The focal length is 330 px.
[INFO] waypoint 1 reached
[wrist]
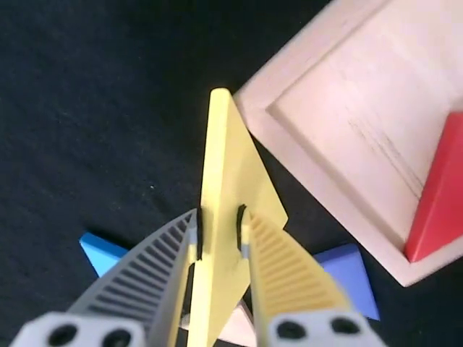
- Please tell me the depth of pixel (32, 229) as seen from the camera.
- approx. 121 millimeters
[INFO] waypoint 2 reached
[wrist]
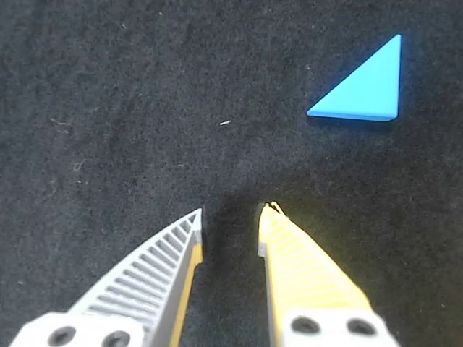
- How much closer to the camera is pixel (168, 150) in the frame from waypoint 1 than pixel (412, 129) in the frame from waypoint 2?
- 29 millimeters
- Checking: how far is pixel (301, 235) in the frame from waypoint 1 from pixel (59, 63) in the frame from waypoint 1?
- approx. 105 millimeters
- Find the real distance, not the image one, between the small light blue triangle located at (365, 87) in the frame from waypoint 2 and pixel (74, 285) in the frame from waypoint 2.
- approx. 139 millimeters
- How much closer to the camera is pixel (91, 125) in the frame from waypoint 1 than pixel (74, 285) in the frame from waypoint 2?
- 32 millimeters
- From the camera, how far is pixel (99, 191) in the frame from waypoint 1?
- approx. 114 millimeters
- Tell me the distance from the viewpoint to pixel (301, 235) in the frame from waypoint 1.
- approx. 134 millimeters
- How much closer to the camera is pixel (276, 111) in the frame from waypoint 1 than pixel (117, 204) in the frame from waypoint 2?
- 34 millimeters
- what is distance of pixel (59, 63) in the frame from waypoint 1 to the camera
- approx. 91 millimeters
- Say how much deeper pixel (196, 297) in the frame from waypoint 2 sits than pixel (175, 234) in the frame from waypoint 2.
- approx. 23 millimeters
